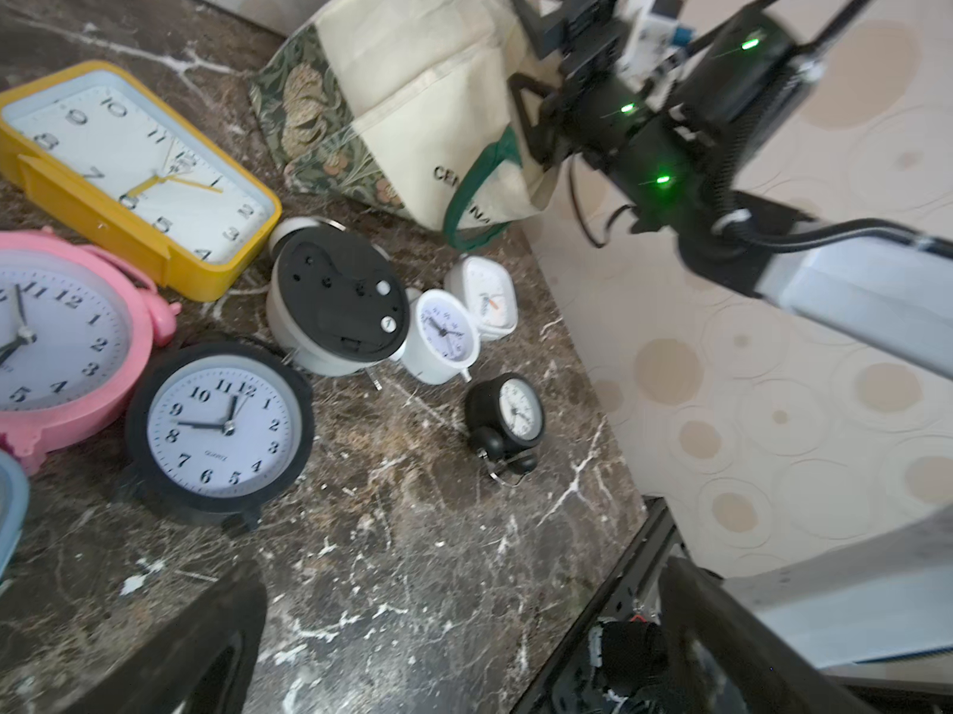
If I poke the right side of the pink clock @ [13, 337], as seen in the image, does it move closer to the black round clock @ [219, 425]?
No
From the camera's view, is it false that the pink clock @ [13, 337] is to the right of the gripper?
Yes
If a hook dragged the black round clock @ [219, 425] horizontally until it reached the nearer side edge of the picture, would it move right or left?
Left
